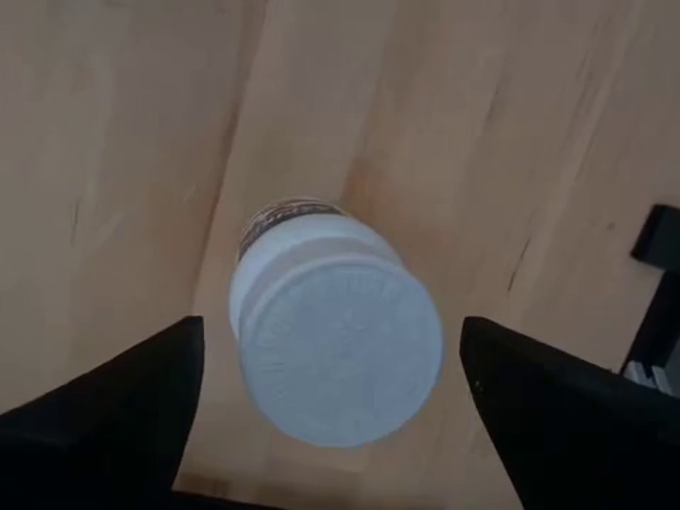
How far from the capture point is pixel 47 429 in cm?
5.3

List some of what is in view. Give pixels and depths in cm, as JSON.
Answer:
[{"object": "white-capped bottle", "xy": [333, 337], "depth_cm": 9.4}]

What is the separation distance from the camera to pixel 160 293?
0.596 feet

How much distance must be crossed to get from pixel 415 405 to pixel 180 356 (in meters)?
0.05

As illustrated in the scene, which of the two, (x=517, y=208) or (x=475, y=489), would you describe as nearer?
(x=517, y=208)

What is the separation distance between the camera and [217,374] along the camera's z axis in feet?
0.64

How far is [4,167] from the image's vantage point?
6.30 inches

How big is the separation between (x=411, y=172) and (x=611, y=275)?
10.7 centimetres

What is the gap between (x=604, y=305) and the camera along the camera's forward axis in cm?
22.2

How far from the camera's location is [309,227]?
0.12m

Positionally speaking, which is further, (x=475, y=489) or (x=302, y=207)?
(x=475, y=489)

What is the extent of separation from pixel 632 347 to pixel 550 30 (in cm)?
15.0

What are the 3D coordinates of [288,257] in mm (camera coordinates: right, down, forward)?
(-12, 1, 103)

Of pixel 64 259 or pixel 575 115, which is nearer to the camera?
pixel 64 259

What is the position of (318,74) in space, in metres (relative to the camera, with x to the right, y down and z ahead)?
(-0.009, -0.069, 0.175)

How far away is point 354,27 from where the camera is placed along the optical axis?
17.4cm

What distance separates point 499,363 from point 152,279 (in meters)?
0.14

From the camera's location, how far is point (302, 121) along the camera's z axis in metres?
0.18
